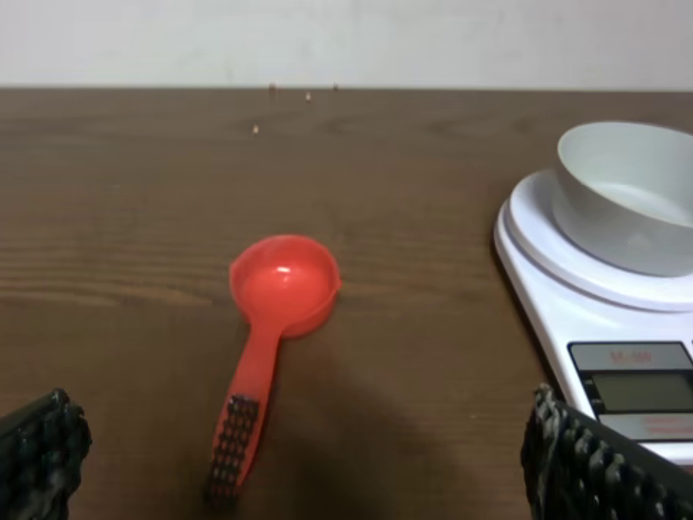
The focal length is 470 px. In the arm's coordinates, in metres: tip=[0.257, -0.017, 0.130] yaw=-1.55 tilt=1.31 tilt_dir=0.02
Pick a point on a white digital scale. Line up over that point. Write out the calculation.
White digital scale: at (653, 340)
Spot straight below the gripper: below the image
Gap right in the image: about 0.194 m
Gap up in the image: about 0.116 m
Image right, in the arm's axes = (cos(yaw), sin(yaw)) = (cos(-1.55), sin(-1.55)) = (0.021, -1.000)
Image up, in the arm's axes = (-sin(yaw), cos(yaw)) = (1.000, 0.021)
Move = gap right * image right + gap up * image up = 0.194 * (0.021, -1.000) + 0.116 * (1.000, 0.021) = (0.120, -0.192) m
Goal = tip + move = (0.257, -0.017) + (0.120, -0.192) = (0.377, -0.209) m
Length of the move = sqrt(0.120^2 + (-0.192)^2) = 0.226 m
Lined up before the move (within 0.02 m)? 0.226 >= 0.02, so no
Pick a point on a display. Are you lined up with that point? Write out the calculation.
Display: at (633, 392)
Spot straight below the gripper: below the image
Gap right in the image: about 0.168 m
Gap up in the image: about 0.085 m
Image right, in the arm's axes = (cos(yaw), sin(yaw)) = (cos(-1.55), sin(-1.55)) = (0.021, -1.000)
Image up, in the arm's axes = (-sin(yaw), cos(yaw)) = (1.000, 0.021)
Move = gap right * image right + gap up * image up = 0.168 * (0.021, -1.000) + 0.085 * (1.000, 0.021) = (0.089, -0.166) m
Goal = tip + move = (0.257, -0.017) + (0.089, -0.166) = (0.346, -0.183) m
Length of the move = sqrt(0.089^2 + (-0.166)^2) = 0.188 m
Lined up (within 0.02 m)? 0.188 >= 0.02, so no
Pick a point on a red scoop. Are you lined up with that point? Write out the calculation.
Red scoop: at (283, 272)
Spot straight below the gripper: below the image
Gap right in the image: about -0.013 m
Gap up in the image: about 0.178 m
Image right, in the arm's axes = (cos(yaw), sin(yaw)) = (cos(-1.55), sin(-1.55)) = (0.021, -1.000)
Image up, in the arm's axes = (-sin(yaw), cos(yaw)) = (1.000, 0.021)
Move = gap right * image right + gap up * image up = -0.013 * (0.021, -1.000) + 0.178 * (1.000, 0.021) = (0.178, 0.017) m
Goal = tip + move = (0.257, -0.017) + (0.178, 0.017) = (0.435, 0.000) m
Length of the move = sqrt(0.178^2 + 0.017^2) = 0.179 m
Lined up (within 0.02 m)? 0.179 >= 0.02, so no
